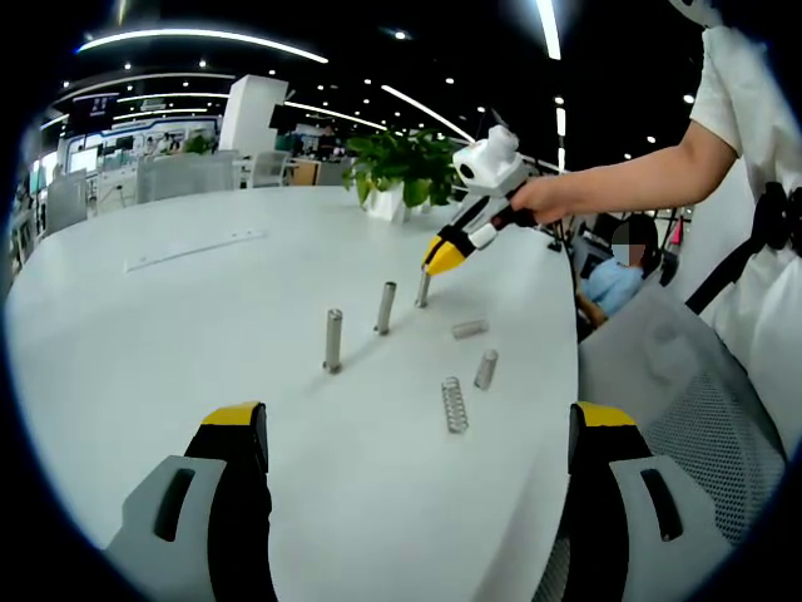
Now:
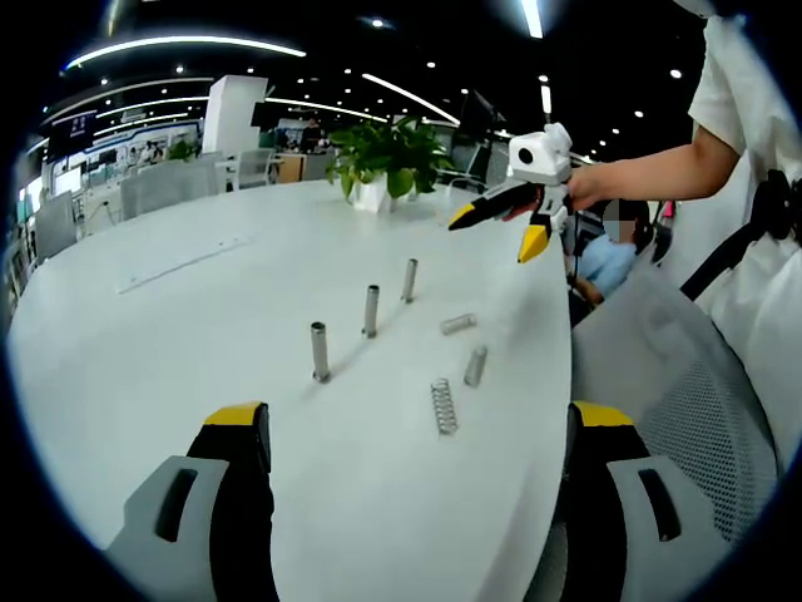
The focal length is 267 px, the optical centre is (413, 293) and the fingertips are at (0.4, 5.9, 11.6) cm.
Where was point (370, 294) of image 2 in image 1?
[386, 290]
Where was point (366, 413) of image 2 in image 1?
[376, 407]
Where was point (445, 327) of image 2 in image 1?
[456, 332]
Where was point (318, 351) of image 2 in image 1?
[332, 340]
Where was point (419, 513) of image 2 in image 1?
[425, 511]
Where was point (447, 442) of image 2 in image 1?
[456, 441]
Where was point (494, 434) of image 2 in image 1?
[502, 435]
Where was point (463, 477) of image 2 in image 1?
[470, 476]
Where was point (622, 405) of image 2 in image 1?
[624, 406]
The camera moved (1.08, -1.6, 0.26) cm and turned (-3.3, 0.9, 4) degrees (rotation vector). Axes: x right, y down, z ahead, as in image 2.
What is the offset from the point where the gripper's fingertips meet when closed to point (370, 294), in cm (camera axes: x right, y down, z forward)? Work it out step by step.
Match in image 1: (386, 290)
Lens distortion: small
With the camera's turn undone = (386, 290) rotated by (3.3, -0.9, -4) degrees = (381, 277)
Shift in y = 277 − 294 = -17 px
Pixels from centre = 277 − 293 = -16 px
Depth = (focal length × move down − pixels from centre × move ahead) / shift = (267 × (-1.6) − (-16) × 0.26) / (-17) = (-427.2 − (-4.16)) / (-17) = -423.04 / (-17) = 24.9 cm
Right of the camera = (x − centre x) × depth / focal length = (370 − 413) × 24.9 / 267 = -4.0 cm
Down from the camera = (y − centre y) × depth / focal length = (294 − 293) × 24.9 / 267 = 0.1 cm
Offset = (right, down, depth) − fingertips = (-4.0, 0.1, 24.9) − (0.4, 5.9, 11.6) = (-4.4, -5.8, 13.3) cm
Would closing now pinch that exact spot? no
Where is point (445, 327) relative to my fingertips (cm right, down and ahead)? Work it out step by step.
Match in image 1: (456, 332)
Lens distortion: small
With the camera's turn undone = (456, 332) rotated by (3.3, -0.9, -4) degrees = (454, 313)
Shift in y = 313 − 327 = -14 px
Pixels from centre = 313 − 293 = 20 px
Depth = (focal length × move down − pixels from centre × move ahead) / shift = (267 × (-1.6) − 20 × 0.26) / (-14) = (-427.2 − 5.2) / (-14) = -432.4 / (-14) = 30.9 cm
Right of the camera = (x − centre x) × depth / focal length = (445 − 413) × 30.9 / 267 = 3.7 cm
Down from the camera = (y − centre y) × depth / focal length = (327 − 293) × 30.9 / 267 = 3.9 cm
Offset = (right, down, depth) − fingertips = (3.7, 3.9, 30.9) − (0.4, 5.9, 11.6) = (3.3, -2.0, 19.3) cm
Would closing now pinch that exact spot? no
